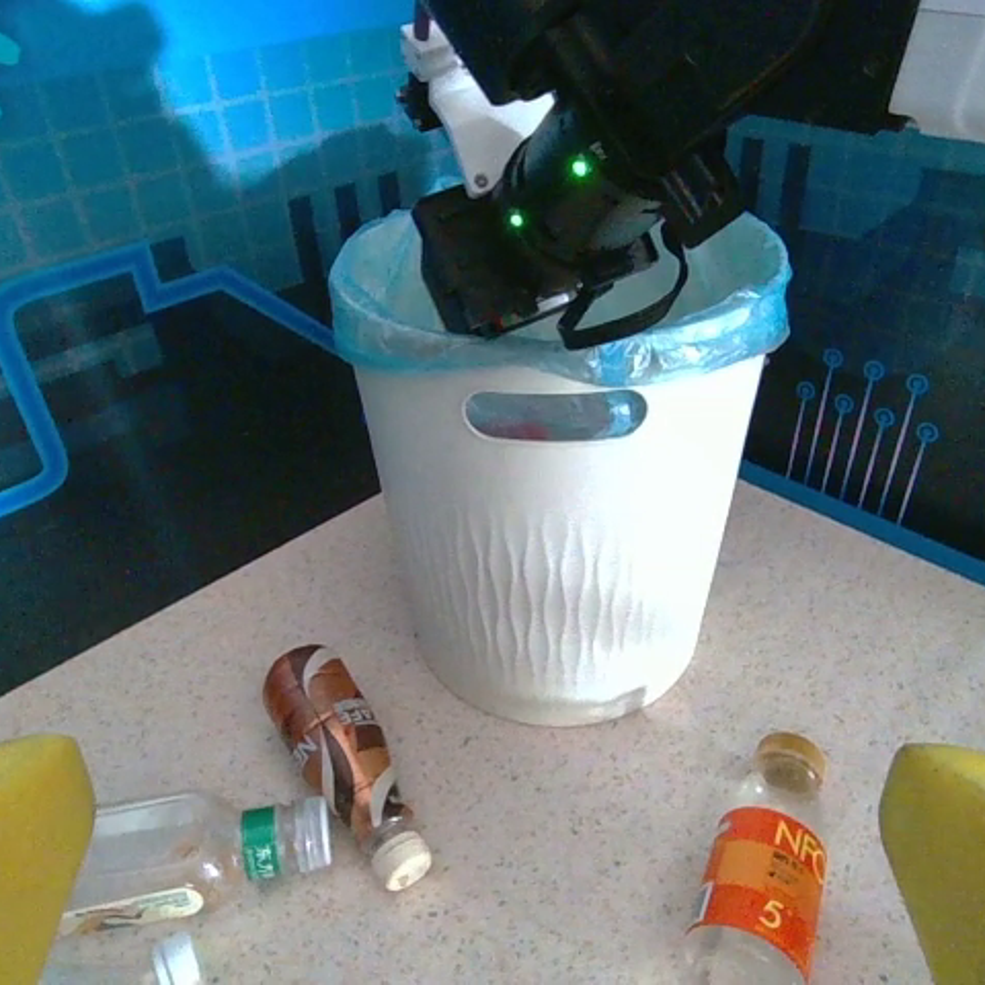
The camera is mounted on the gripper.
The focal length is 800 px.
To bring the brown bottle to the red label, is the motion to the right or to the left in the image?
right
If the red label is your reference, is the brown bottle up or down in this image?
up
